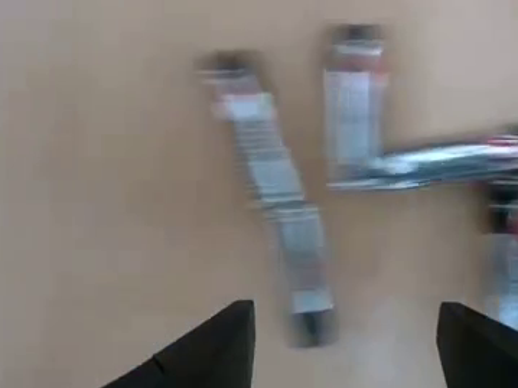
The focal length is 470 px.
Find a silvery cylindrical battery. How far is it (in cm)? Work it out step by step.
Pixel: (355, 72)
Edges: (354, 25), (354, 165)
Size in pixels = 165 - 25 = 140 px
Physical size ≈ 3.7 cm
Distance from the camera = focal length · physical size / size in pixels = 470 · 3.7 / 140 = 12.4 cm
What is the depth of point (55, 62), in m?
0.129
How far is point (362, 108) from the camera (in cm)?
13.0
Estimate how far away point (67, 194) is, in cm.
13.8
